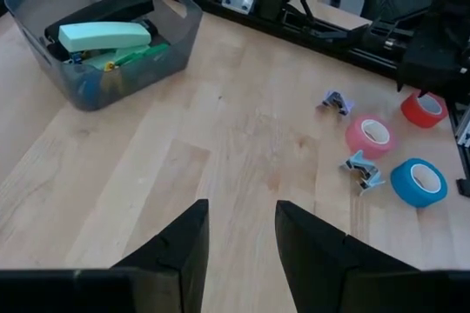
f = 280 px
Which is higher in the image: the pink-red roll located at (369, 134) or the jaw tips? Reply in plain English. In the image, the pink-red roll located at (369, 134) appears higher than the jaw tips.
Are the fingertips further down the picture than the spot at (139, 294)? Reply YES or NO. NO.
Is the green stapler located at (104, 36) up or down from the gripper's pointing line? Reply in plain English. In the gripper's own frame, pointing straight at the green stapler located at (104, 36) requires the gripper to move up.
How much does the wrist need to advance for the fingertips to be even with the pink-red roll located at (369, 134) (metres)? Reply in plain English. Only counting the approach direction, the pink-red roll located at (369, 134) is forward of the fingertip plane by 0.289 metres.
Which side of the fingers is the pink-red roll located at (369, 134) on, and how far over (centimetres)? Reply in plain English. Lining my fingers up with the pink-red roll located at (369, 134) takes a sideways move of 20.8 centimetres right.
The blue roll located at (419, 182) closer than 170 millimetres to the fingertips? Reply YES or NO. NO
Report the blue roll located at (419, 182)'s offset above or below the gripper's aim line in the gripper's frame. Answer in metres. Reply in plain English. In the gripper's own frame, the vertical correction needed to align with the blue roll located at (419, 182) is 0.097 metres down.
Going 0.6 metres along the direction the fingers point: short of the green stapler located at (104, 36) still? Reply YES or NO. NO
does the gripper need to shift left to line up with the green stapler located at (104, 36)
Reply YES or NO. YES
